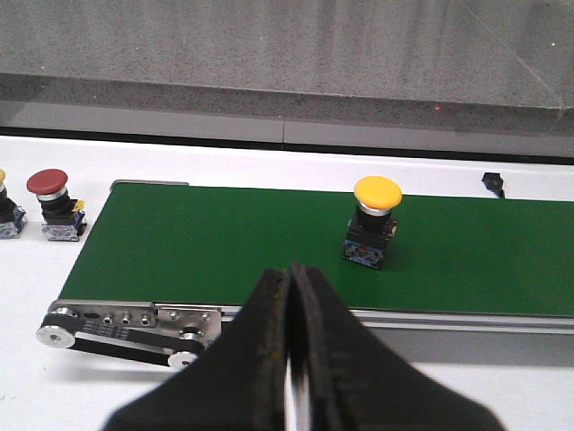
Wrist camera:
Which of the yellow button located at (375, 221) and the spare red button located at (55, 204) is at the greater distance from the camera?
spare red button
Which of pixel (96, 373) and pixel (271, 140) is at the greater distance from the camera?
pixel (271, 140)
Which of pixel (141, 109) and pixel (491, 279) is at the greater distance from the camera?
pixel (141, 109)
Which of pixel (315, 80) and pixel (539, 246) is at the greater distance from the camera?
pixel (315, 80)
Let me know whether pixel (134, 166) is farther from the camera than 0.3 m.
yes
